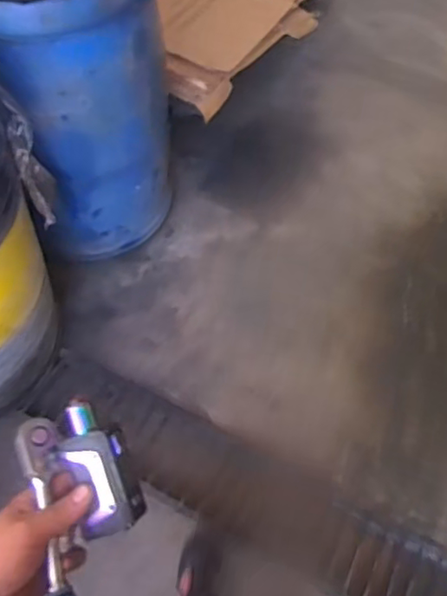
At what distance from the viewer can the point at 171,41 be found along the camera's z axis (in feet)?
6.11

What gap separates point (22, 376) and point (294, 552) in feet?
2.77

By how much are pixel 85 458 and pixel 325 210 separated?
5.456 ft

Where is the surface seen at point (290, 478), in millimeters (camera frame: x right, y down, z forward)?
(188, 492, 1607)

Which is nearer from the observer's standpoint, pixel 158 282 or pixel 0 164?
pixel 0 164

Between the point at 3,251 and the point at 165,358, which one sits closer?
the point at 3,251

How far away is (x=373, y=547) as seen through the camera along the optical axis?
152.8 centimetres

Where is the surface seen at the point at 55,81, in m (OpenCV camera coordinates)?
(-0.376, -0.489, 1.296)

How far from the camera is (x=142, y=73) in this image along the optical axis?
4.658ft

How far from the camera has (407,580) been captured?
148.6 cm

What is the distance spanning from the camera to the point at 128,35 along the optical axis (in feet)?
4.30

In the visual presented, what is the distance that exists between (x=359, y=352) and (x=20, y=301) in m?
0.99

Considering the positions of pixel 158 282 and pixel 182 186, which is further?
pixel 182 186

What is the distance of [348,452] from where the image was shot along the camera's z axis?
5.330 ft

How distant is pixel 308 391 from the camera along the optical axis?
1.72m

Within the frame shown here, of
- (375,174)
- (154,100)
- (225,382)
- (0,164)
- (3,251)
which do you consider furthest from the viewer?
(375,174)

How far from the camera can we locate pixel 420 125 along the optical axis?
88.80 inches

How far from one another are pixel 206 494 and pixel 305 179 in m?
1.19

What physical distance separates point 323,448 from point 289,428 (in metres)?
0.11

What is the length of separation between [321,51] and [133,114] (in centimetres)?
147.3

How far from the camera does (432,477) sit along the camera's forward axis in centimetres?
162.1

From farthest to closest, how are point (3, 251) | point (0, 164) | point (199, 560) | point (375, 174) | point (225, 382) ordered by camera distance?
1. point (375, 174)
2. point (225, 382)
3. point (199, 560)
4. point (3, 251)
5. point (0, 164)

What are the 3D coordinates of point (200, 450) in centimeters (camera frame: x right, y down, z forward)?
(-6.0, 42.5, 167.5)
